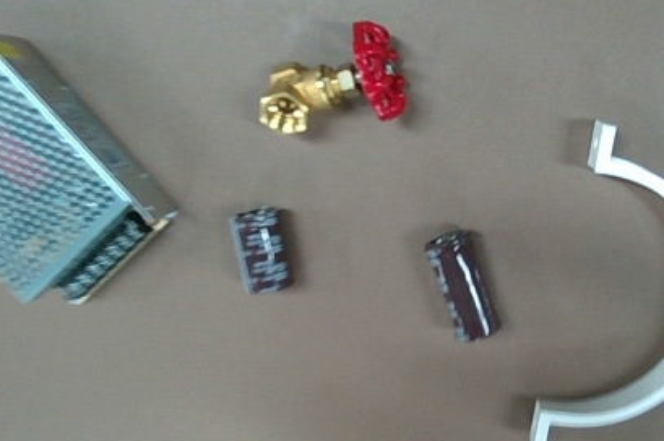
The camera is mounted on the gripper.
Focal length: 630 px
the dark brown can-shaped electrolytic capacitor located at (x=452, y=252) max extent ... 6 cm
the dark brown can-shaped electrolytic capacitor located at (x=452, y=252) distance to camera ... 36 cm
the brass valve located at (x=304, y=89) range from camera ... 33 cm
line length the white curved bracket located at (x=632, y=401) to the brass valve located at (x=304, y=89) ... 26 cm
